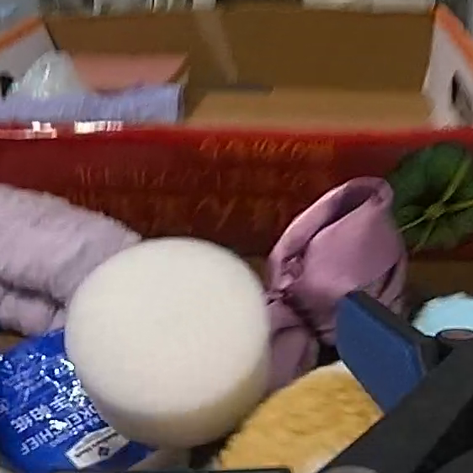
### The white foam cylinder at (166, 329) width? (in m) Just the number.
0.057

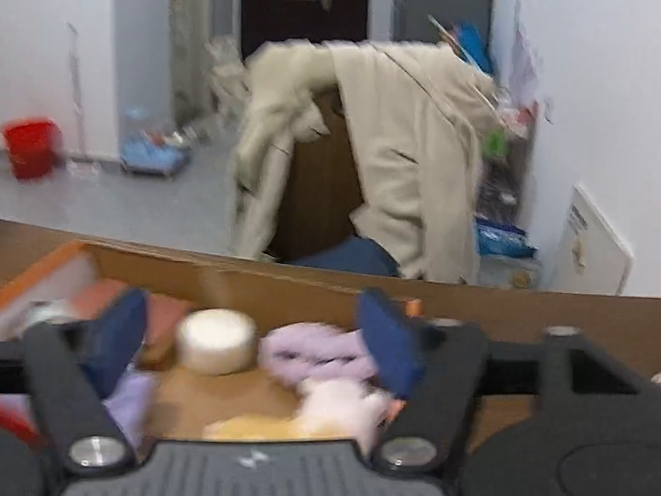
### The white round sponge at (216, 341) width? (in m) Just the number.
0.067

